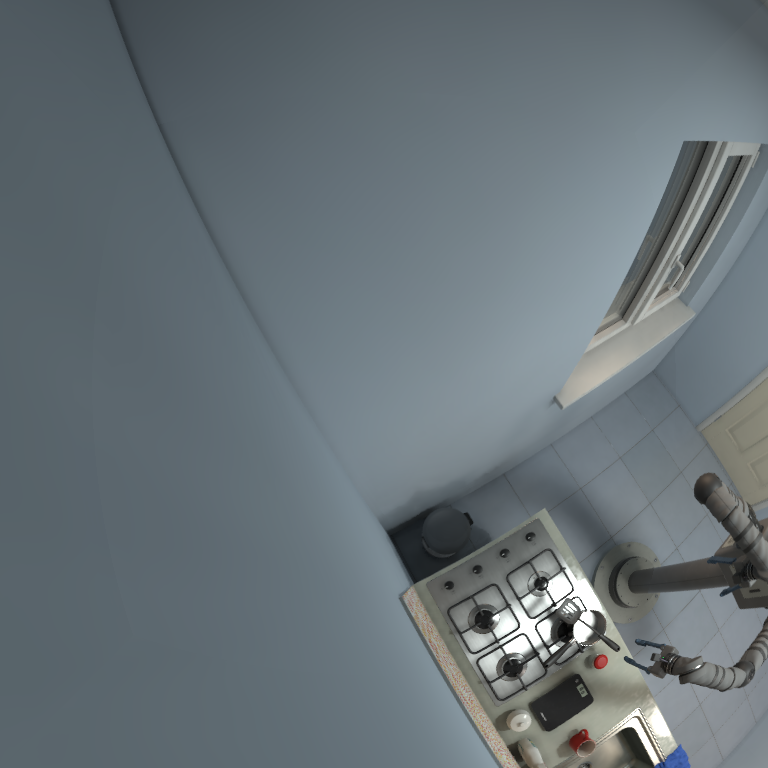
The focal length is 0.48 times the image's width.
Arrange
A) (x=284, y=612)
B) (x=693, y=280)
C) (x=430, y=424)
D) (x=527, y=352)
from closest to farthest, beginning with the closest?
(x=284, y=612) → (x=527, y=352) → (x=430, y=424) → (x=693, y=280)

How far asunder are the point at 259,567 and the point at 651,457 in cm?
289.2

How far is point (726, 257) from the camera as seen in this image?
124.1 centimetres

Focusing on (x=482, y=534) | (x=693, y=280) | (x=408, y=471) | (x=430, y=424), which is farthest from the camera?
(x=482, y=534)

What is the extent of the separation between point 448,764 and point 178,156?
0.46m

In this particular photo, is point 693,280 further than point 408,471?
Yes

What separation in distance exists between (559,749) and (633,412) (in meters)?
2.29

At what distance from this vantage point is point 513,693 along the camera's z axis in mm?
959

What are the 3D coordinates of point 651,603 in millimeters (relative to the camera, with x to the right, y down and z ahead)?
(1697, 1393, 1632)

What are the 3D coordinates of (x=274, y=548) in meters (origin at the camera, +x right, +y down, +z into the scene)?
(-0.038, 0.056, 0.115)

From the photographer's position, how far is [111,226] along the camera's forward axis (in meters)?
0.08

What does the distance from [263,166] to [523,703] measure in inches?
64.77

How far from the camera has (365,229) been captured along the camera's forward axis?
37.6cm

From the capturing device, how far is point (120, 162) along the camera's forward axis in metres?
0.10

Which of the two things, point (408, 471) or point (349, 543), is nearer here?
point (349, 543)

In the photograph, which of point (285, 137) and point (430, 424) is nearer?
point (285, 137)

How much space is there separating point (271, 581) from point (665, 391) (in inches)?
128.16

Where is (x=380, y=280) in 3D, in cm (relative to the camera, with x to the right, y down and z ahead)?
(-0.4, -12.9, 45.0)

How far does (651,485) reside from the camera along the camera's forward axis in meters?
2.06

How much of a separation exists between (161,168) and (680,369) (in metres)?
3.16

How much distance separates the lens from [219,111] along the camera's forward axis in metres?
0.21

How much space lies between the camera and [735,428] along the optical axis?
5.998ft

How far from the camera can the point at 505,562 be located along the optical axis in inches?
48.71
